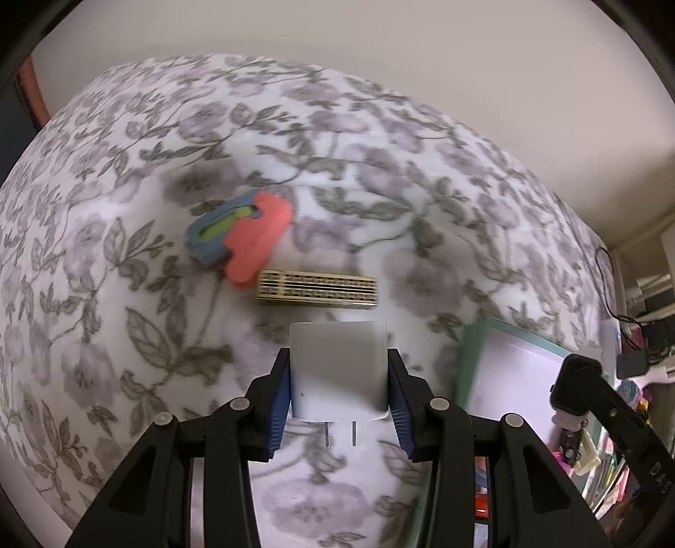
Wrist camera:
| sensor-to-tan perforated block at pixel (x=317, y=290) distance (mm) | 169 |
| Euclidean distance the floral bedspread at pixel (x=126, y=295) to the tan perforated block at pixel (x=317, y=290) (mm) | 151 |
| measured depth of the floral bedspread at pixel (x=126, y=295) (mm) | 153 |
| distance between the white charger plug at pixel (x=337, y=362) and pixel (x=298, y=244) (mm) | 114 |
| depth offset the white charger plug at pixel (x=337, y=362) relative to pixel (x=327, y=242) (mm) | -95 |
